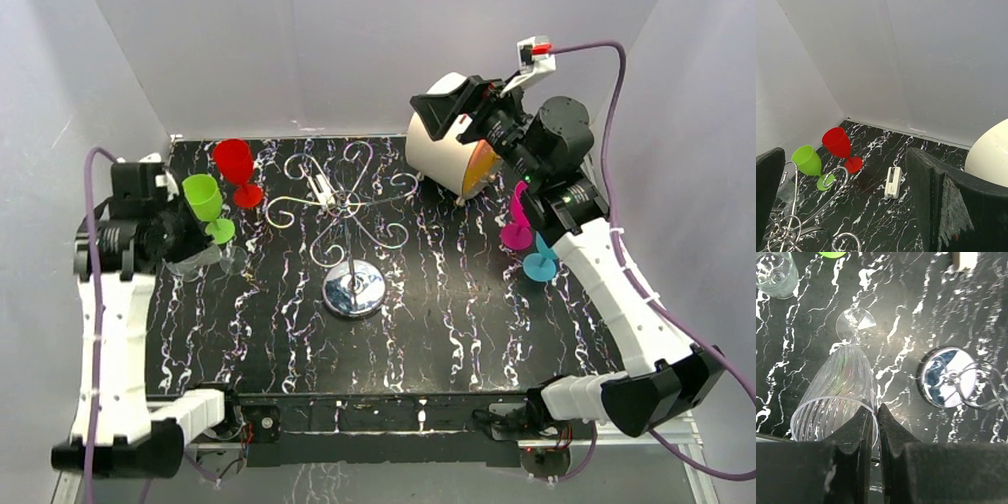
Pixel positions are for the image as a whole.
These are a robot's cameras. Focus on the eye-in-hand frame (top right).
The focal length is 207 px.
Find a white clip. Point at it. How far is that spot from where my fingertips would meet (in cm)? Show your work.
Where the fingertips would meet: at (845, 151), depth: about 14.9 cm
White clip: at (892, 181), depth: about 64.2 cm
Forward = object depth - fingertip depth = 64.2 - 14.9 = 49.3 cm
Right of the fingertips: about 12.0 cm
Down from the fingertips: about 15.1 cm
Straight-line distance = sqrt(forward^2 + right^2 + down^2) = sqrt(49.3^2 + 12.0^2 + 15.1^2) = 52.9 cm
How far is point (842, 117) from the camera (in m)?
1.049
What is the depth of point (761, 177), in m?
0.109
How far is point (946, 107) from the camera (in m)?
0.623
